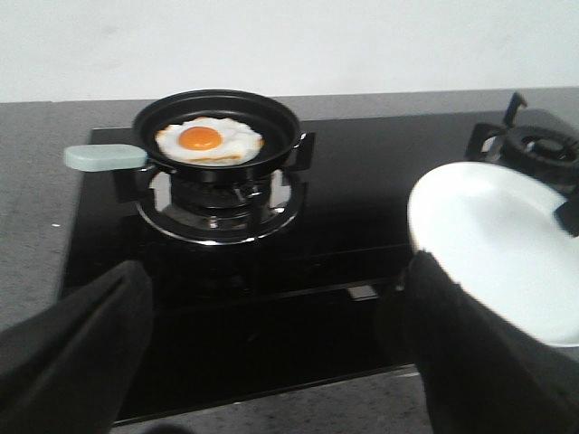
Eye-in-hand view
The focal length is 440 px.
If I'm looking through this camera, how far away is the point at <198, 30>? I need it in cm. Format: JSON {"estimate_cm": 63.8}
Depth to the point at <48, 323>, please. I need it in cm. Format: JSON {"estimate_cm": 7.6}
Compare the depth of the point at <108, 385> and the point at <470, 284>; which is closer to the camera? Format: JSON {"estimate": "point at <108, 385>"}
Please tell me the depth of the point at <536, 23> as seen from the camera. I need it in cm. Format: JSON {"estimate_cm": 79.3}
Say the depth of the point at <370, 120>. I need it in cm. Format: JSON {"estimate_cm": 67.8}
